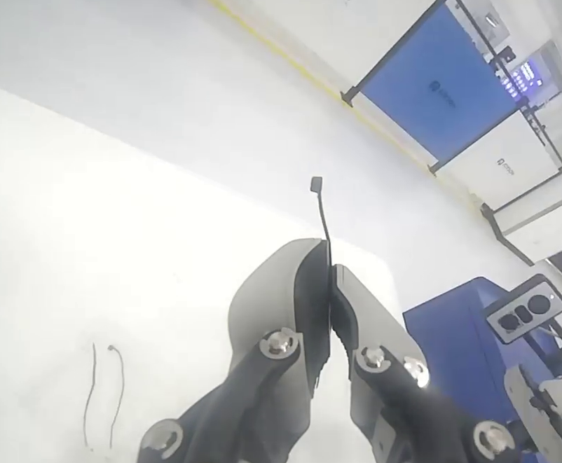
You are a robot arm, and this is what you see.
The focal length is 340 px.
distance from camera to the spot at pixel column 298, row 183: 214.5 cm
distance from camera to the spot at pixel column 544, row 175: 408.6 cm
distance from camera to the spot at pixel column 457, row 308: 67.5 cm
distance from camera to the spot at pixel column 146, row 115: 167.6 cm
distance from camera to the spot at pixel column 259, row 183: 191.2 cm
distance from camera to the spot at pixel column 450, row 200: 397.1 cm
